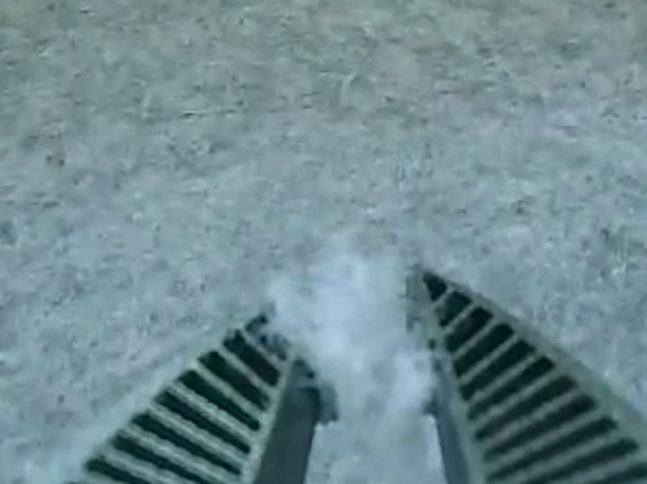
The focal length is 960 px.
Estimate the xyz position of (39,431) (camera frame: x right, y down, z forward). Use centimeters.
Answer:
(-6.2, 4.1, 22.2)

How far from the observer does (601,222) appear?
0.248m

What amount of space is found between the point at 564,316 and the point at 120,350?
0.344ft

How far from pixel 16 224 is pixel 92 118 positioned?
4.2cm

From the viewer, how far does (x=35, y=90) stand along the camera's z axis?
0.964ft

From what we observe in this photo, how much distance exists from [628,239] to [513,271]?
0.105 ft

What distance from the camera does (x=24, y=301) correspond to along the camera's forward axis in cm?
24.5

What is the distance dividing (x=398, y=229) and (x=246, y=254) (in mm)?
39

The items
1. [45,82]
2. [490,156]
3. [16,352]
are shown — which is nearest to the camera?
[16,352]

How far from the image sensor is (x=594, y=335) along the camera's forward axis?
0.747 ft

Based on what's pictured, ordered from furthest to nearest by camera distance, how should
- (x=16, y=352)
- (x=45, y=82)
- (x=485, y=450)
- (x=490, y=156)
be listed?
(x=45, y=82)
(x=490, y=156)
(x=16, y=352)
(x=485, y=450)

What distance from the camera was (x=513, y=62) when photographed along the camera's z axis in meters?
0.289

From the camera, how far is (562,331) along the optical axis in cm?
22.9

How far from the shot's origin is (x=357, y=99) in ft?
0.928

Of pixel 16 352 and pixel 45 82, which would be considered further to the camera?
pixel 45 82

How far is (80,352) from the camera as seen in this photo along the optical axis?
0.769 ft

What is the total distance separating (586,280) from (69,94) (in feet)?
0.525

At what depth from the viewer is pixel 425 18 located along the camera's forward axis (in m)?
0.305

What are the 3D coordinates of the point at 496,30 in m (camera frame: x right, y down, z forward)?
(0.055, -0.067, 0.299)

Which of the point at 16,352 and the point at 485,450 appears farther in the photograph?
the point at 16,352

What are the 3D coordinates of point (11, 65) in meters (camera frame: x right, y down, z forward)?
(-0.096, -0.055, 0.302)

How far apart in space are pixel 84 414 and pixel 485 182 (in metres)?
0.116

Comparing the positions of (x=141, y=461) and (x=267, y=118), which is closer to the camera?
(x=141, y=461)
